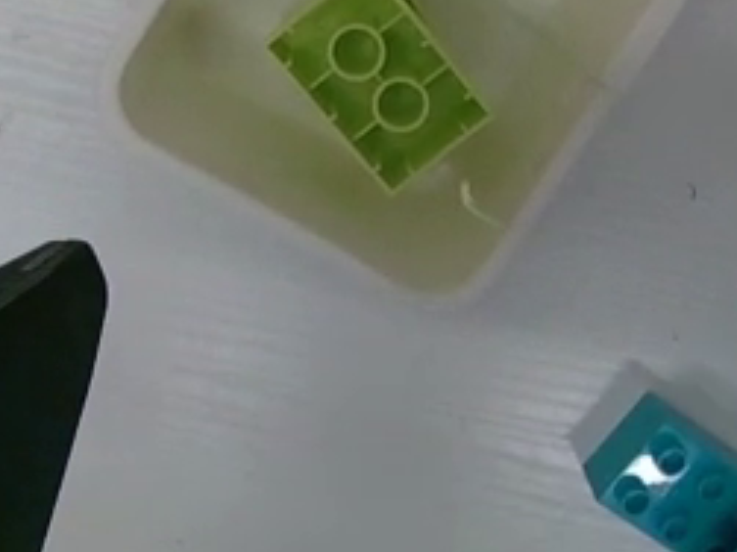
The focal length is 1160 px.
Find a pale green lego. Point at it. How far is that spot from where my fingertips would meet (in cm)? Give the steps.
Where the fingertips would meet: pixel (405, 275), depth: about 14.9 cm
Pale green lego: pixel (365, 54), depth: about 26.5 cm
Forward = object depth - fingertip depth = 26.5 - 14.9 = 11.6 cm
Right of the fingertips: about -1.4 cm
Down from the fingertips: about -3.8 cm
Total distance = sqrt(forward^2 + right^2 + down^2) = sqrt(11.6^2 + (-1.4)^2 + (-3.8)^2) = 12.3 cm
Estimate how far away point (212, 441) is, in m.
0.333
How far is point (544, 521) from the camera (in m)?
0.352
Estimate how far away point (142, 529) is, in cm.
33.7
